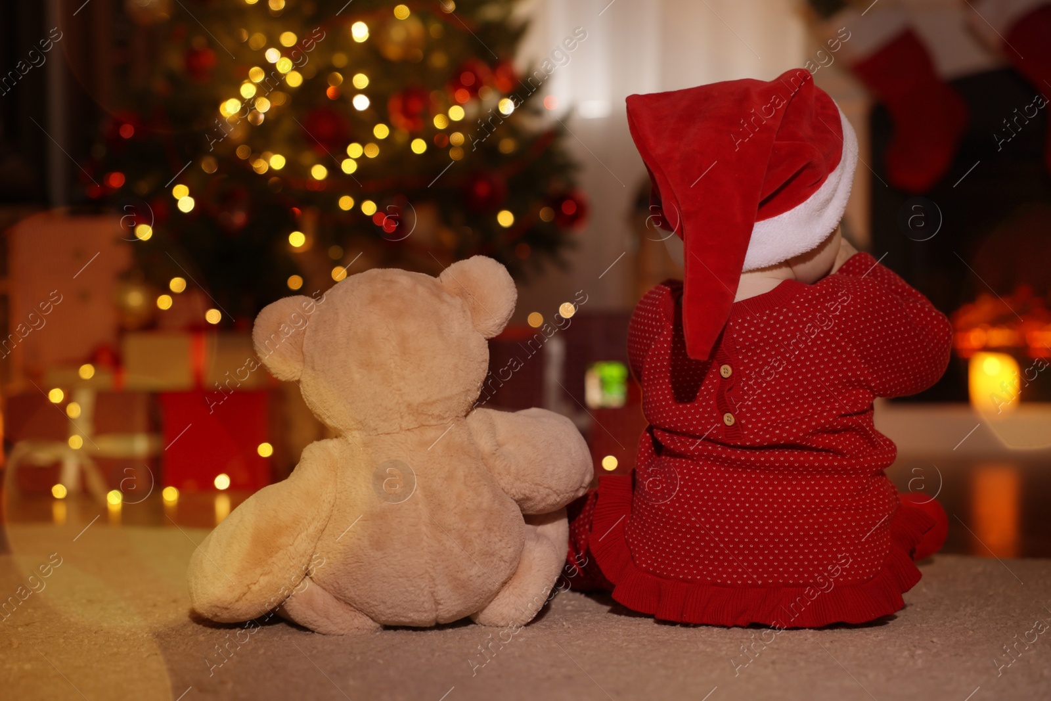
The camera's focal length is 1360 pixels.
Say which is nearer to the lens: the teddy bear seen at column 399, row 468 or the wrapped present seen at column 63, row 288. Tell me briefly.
Should be the teddy bear.
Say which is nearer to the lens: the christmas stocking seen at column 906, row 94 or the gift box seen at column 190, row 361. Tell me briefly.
Should be the gift box.
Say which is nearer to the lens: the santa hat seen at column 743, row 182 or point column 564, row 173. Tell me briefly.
Should be the santa hat seen at column 743, row 182.
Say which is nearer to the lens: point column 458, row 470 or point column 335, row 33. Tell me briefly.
Should be point column 458, row 470.
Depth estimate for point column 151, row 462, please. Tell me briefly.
Point column 151, row 462 sits about 180 centimeters away.
